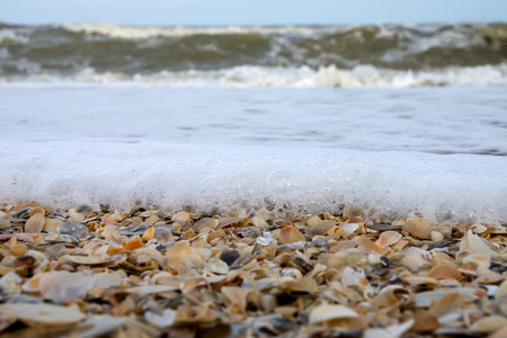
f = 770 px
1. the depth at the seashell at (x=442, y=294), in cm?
Its depth is about 55.6 centimetres.
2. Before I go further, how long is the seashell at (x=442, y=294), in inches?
Roughly 1.7 inches.
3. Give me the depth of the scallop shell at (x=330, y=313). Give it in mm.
Roughly 509 millimetres.
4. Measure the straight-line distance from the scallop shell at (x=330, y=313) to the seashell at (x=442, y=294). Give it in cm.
Roughly 9.8 centimetres.
